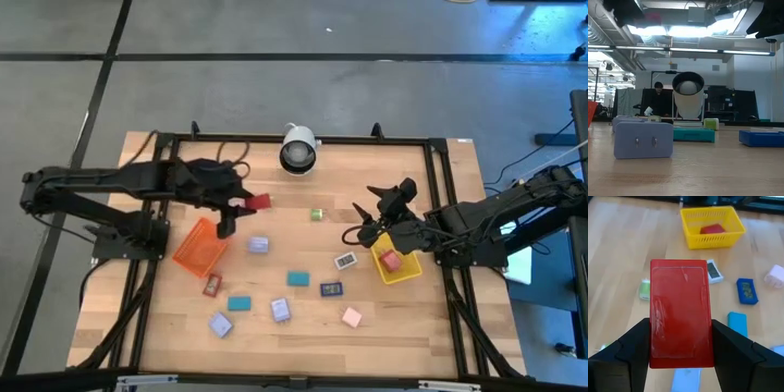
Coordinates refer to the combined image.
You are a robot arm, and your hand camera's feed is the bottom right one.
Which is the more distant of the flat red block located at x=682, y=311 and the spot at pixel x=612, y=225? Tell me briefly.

Looks like the spot at pixel x=612, y=225.

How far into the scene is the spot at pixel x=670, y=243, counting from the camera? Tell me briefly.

Estimated at 49.5 centimeters.

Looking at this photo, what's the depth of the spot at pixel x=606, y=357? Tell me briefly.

Its depth is about 5.7 centimeters.

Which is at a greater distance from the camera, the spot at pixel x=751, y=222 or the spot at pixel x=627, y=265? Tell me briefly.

The spot at pixel x=751, y=222 sits farther back.

